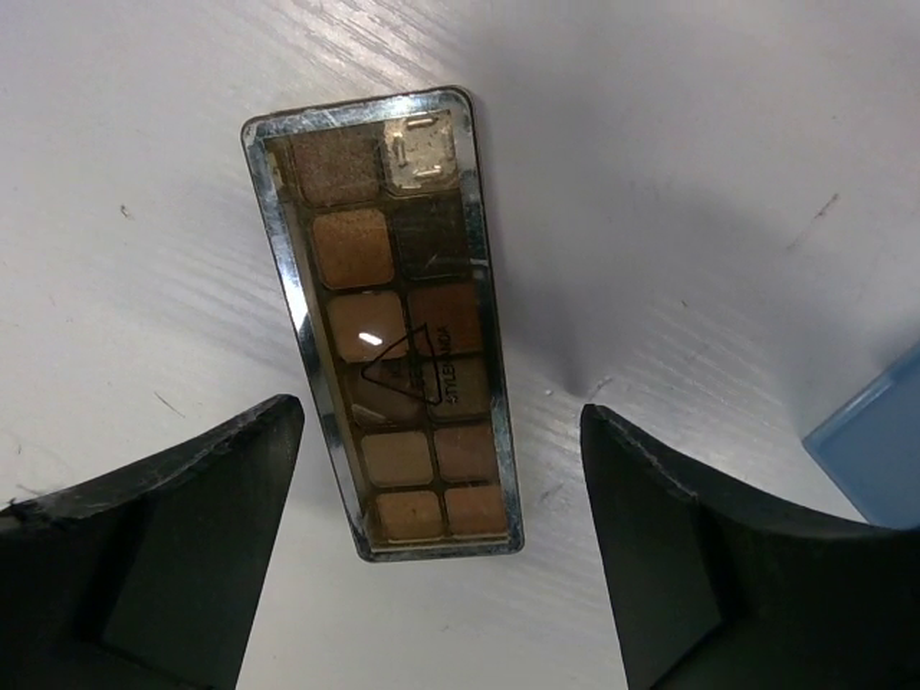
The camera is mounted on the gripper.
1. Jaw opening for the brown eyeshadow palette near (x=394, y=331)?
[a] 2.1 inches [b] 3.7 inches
a
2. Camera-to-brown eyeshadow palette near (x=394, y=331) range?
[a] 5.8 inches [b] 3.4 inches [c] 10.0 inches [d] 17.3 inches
a
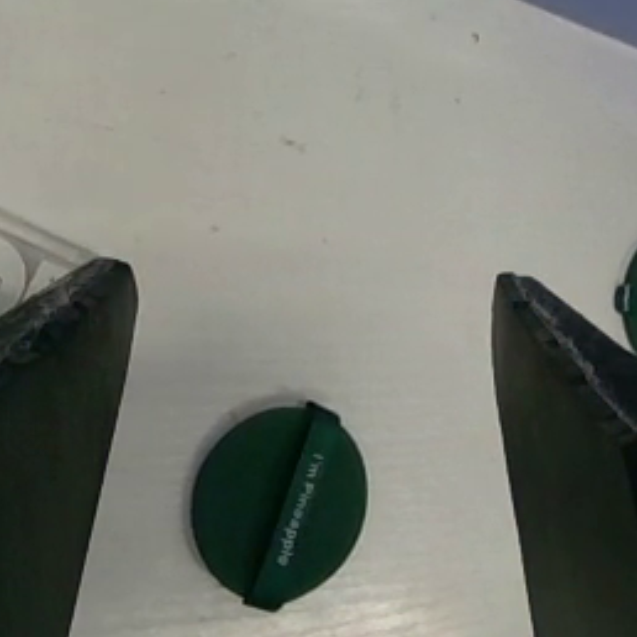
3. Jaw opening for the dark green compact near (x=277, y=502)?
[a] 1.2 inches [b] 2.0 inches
b
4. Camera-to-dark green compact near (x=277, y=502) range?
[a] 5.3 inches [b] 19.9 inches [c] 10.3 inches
c
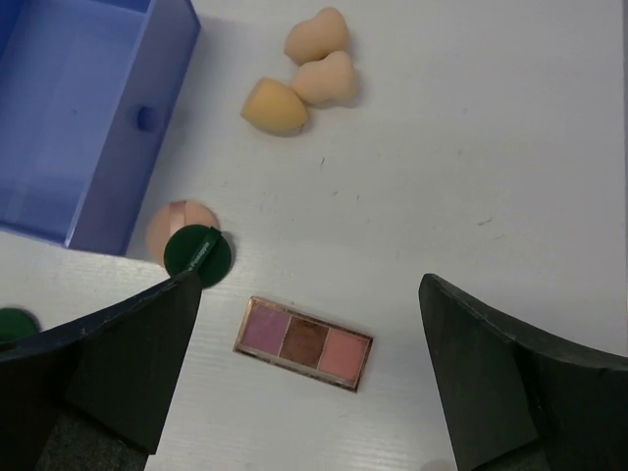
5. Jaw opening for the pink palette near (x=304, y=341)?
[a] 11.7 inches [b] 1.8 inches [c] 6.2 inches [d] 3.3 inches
b
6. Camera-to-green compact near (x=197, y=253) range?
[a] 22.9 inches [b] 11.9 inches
b
